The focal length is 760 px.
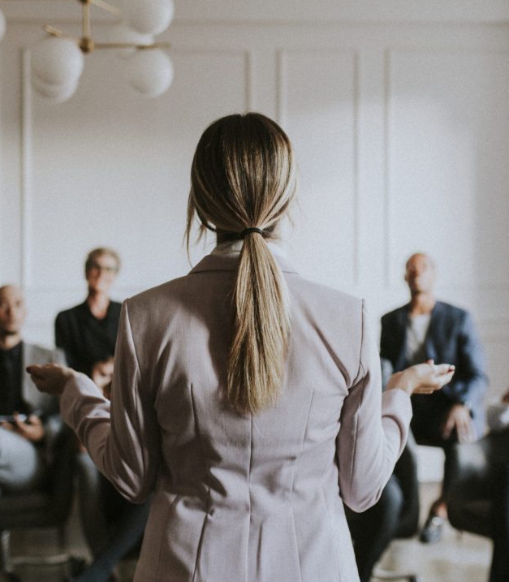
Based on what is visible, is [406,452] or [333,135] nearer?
[406,452]

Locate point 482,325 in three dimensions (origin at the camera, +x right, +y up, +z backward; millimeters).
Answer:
(1678, -257, -5570)

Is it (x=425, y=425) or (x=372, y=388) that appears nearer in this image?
(x=372, y=388)

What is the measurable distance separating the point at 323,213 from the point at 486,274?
1302 millimetres

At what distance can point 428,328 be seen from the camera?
4196mm

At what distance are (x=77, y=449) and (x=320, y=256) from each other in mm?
2749

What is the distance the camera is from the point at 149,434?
1168mm

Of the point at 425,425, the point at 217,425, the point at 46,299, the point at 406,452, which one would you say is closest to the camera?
the point at 217,425

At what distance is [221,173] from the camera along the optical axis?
1.11m

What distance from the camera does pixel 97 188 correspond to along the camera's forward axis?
5452 millimetres

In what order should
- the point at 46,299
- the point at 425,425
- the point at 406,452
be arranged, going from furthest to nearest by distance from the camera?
the point at 46,299 > the point at 425,425 > the point at 406,452

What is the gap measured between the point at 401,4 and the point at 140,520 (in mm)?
4155

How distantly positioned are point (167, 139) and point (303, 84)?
1.07 metres

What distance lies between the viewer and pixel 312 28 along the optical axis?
5.52m

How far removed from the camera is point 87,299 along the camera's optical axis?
4390 mm

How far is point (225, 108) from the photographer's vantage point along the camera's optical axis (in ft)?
18.1

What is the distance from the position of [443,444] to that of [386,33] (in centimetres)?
313

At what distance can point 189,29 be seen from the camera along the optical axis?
5.46m

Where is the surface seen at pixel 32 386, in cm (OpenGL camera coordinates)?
(-106, -46, -359)

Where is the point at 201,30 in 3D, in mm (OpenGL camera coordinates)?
(-381, 1883, -5457)

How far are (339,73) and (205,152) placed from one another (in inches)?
184

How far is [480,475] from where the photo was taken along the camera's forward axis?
319 centimetres

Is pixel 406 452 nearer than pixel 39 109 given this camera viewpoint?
Yes
